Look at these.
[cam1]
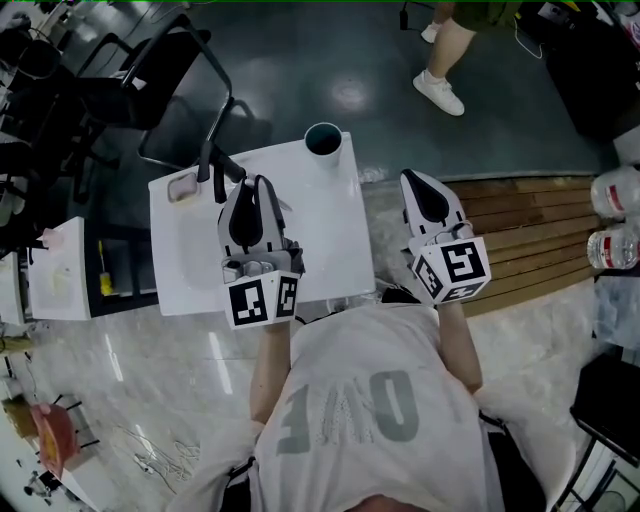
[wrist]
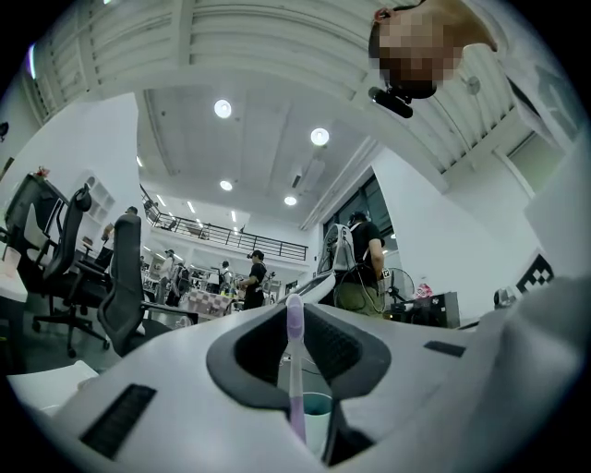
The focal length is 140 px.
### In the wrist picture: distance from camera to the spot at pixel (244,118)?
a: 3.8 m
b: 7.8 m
a

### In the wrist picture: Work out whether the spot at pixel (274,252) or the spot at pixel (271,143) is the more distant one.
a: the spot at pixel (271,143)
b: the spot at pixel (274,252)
b

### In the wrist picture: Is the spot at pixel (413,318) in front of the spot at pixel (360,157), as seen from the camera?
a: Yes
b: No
a

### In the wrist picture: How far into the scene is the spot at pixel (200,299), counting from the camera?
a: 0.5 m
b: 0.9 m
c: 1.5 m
c

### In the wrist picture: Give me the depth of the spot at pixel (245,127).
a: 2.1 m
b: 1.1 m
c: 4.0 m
c

